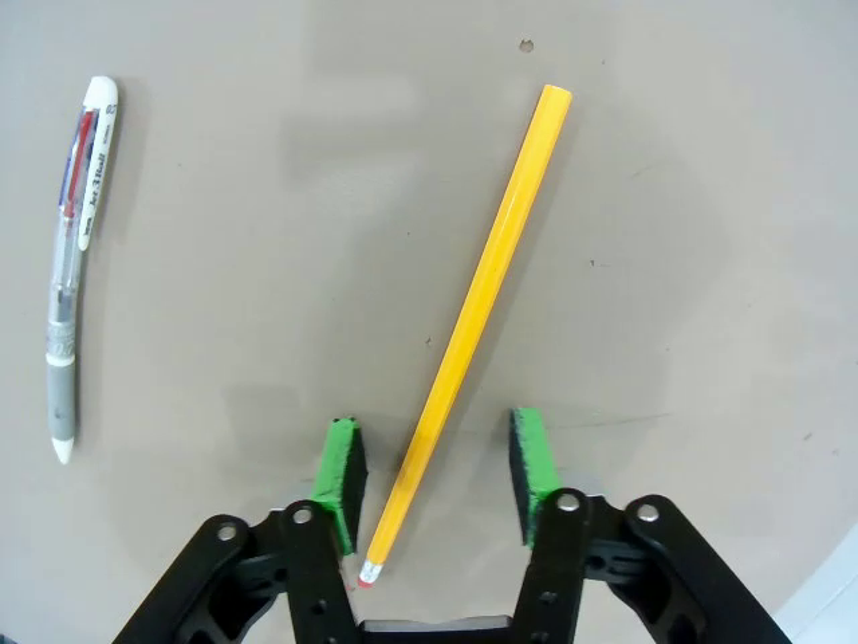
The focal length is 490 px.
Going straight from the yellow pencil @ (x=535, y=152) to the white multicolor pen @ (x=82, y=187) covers thirteen centimetres.
